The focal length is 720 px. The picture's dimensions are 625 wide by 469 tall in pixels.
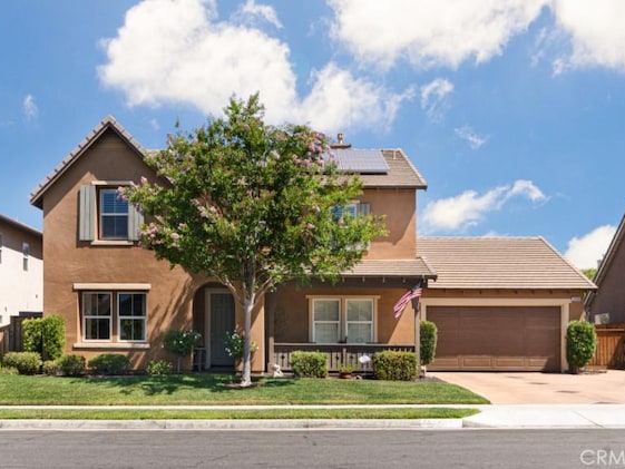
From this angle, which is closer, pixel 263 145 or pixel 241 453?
pixel 241 453

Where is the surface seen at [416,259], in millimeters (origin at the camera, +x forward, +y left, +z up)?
(23425, -3390, -801)

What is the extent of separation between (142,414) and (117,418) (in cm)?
48

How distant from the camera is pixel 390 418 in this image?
1402 centimetres

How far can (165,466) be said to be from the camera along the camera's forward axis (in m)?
9.83

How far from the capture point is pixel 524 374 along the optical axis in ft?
80.9

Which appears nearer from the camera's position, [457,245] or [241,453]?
[241,453]

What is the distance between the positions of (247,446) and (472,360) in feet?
52.3

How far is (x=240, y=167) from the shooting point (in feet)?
58.6

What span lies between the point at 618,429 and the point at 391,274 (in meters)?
9.29

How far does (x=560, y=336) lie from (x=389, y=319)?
6969mm

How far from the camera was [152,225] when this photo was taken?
1818 cm

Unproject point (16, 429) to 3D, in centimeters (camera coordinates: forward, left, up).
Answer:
(1376, 570, -375)

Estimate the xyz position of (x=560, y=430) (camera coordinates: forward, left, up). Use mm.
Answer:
(13183, -4574, -3610)

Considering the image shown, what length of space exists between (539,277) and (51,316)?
16912 mm

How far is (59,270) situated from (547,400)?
14.6 metres

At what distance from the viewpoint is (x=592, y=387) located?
2026 centimetres

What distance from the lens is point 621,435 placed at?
491 inches

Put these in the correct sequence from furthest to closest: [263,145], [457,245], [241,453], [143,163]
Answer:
[457,245] → [143,163] → [263,145] → [241,453]

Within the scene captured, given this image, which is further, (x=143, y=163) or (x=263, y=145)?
(x=143, y=163)

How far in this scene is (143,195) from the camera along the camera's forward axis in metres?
18.4

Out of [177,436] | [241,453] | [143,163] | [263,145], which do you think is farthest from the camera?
[143,163]

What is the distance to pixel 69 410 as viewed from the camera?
1517cm
